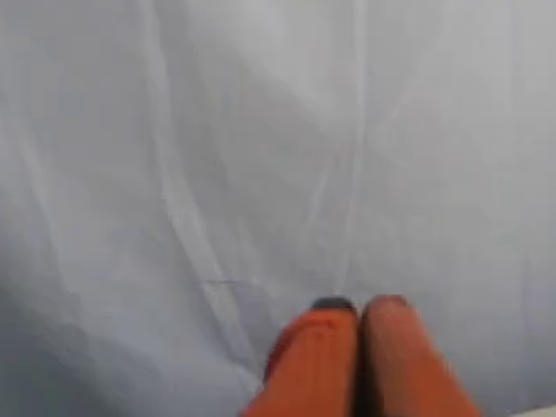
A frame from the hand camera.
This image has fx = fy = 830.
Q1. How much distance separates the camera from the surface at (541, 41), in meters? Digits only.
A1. 0.648

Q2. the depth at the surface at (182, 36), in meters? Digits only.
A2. 0.623

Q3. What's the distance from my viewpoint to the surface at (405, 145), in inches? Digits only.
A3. 26.8

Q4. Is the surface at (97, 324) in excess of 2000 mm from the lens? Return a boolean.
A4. False

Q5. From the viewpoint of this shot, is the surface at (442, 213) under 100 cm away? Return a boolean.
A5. True

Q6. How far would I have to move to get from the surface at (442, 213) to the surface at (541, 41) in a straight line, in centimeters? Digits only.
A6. 16.8

